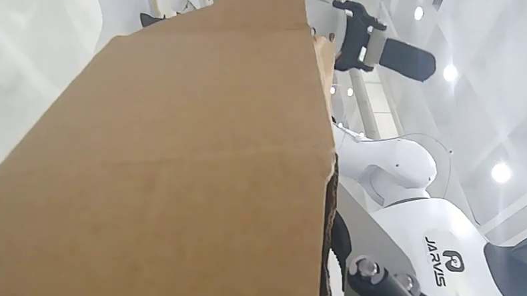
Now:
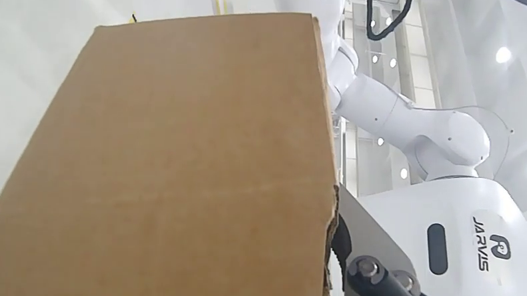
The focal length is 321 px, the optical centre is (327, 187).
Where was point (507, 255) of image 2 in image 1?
[461, 267]
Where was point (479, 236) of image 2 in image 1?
[432, 254]
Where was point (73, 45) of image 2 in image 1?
[22, 131]
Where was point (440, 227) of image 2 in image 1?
hidden
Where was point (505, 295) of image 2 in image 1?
out of view
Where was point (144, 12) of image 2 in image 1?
hidden
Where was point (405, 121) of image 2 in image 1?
[355, 154]
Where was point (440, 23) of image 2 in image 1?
hidden
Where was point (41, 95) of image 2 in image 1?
out of view
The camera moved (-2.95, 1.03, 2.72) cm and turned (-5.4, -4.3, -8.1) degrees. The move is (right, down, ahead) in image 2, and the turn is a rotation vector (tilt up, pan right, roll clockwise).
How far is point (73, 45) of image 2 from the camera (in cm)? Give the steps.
Same point in image 1: (22, 131)
Lens distortion: too large to triangulate
Depth ≈ 31.9 cm
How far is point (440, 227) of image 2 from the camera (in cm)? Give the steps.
Same point in image 1: hidden, so can't triangulate
Depth ≈ 43.9 cm
